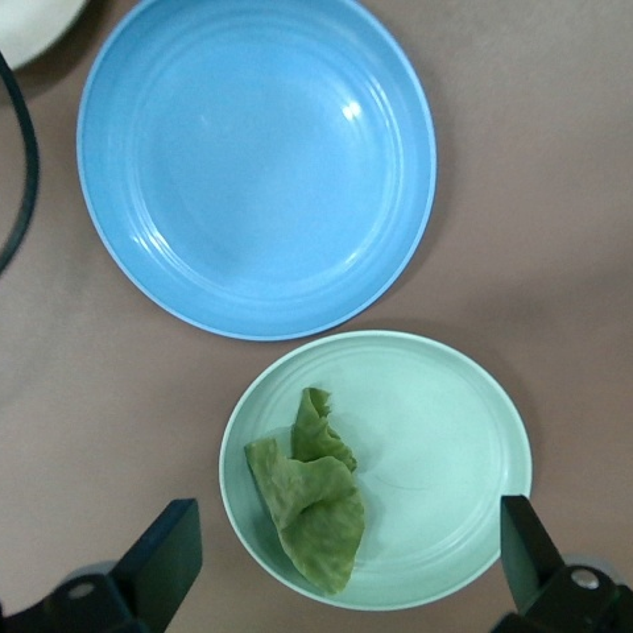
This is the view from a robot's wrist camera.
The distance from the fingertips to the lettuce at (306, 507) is 17.1 centimetres.
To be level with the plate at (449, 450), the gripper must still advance 16.5 centimetres.
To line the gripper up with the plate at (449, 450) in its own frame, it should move 5.4 centimetres right and 4.6 centimetres down.
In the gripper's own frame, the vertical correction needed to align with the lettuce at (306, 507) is 7.6 centimetres down.
